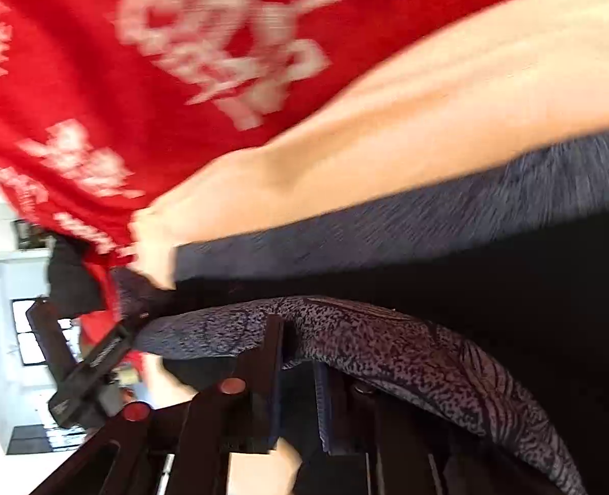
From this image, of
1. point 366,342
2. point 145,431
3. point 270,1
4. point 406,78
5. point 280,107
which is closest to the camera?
point 145,431

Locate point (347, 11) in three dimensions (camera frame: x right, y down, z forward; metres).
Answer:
(0.023, -0.124, 0.131)

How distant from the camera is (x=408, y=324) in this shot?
0.344 ft

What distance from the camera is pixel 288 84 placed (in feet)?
0.64

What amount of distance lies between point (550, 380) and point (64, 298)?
1.70 m

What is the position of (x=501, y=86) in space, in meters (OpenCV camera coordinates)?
(0.103, -0.083, 0.124)

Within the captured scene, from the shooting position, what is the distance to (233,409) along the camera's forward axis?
0.07 m

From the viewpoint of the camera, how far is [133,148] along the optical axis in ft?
1.09

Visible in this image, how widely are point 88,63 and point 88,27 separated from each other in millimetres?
50

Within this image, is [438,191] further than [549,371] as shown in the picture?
Yes

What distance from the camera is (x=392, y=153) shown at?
0.18 metres

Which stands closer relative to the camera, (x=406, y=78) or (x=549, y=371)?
(x=549, y=371)

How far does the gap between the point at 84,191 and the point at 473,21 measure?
0.60 meters

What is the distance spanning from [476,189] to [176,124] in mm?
284

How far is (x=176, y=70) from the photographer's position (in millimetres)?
208

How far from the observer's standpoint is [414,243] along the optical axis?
0.16 m

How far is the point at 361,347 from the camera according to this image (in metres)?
0.10

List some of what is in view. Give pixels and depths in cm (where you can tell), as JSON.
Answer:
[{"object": "lifted patterned band", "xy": [404, 357]}, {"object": "black pants", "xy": [557, 296], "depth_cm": 10.1}, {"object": "cream cloth", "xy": [480, 92], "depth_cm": 13.4}]
